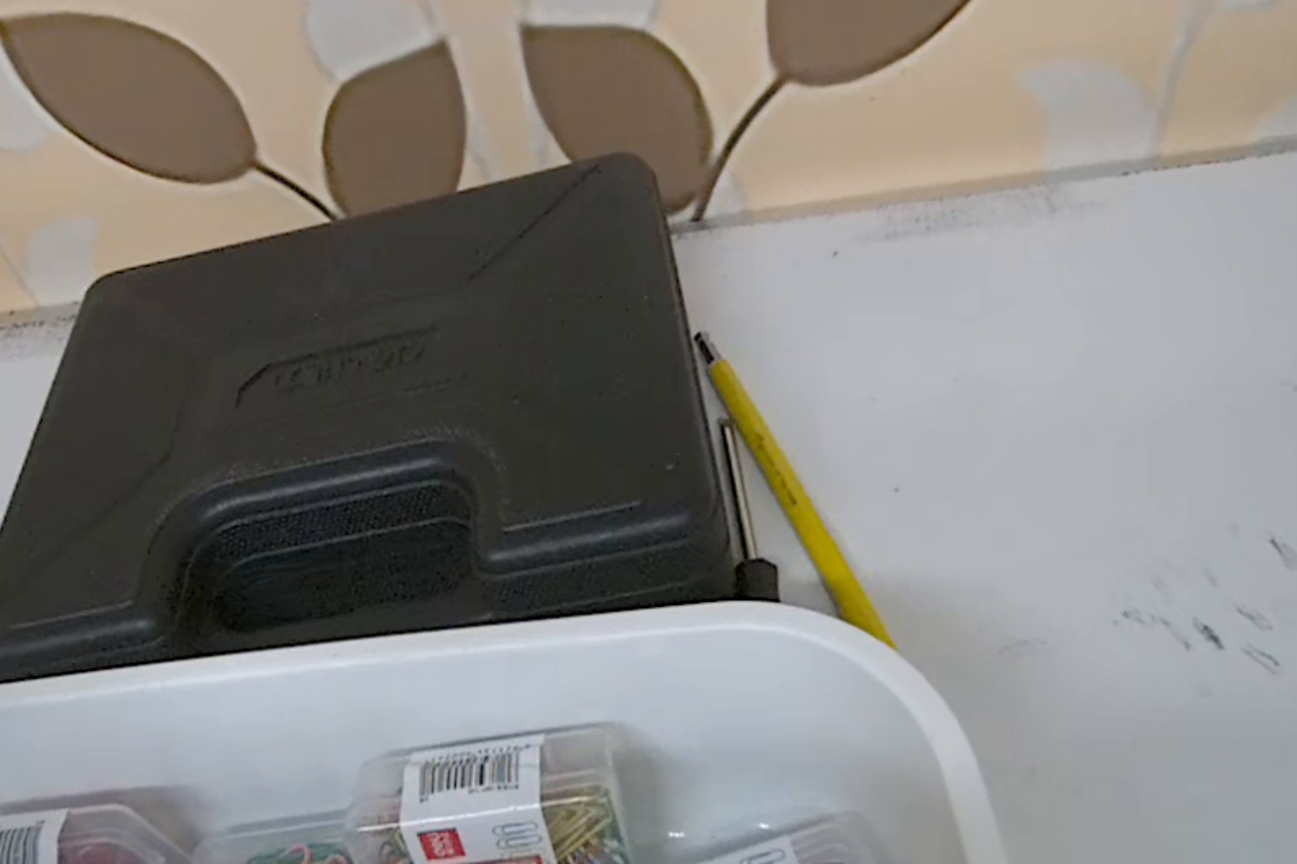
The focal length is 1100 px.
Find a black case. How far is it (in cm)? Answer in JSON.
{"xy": [370, 421], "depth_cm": 34.3}
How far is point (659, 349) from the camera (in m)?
0.34
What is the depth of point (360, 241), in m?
0.41
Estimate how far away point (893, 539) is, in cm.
35.6
